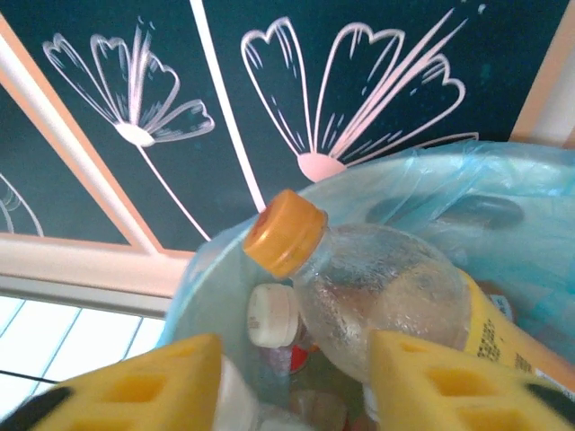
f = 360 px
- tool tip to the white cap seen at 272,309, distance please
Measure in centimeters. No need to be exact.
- 8 cm.
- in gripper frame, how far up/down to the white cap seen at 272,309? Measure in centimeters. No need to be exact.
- Down 4 cm.
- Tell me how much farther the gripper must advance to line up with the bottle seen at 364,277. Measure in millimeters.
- 40 mm.
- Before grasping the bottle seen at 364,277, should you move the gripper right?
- Yes.
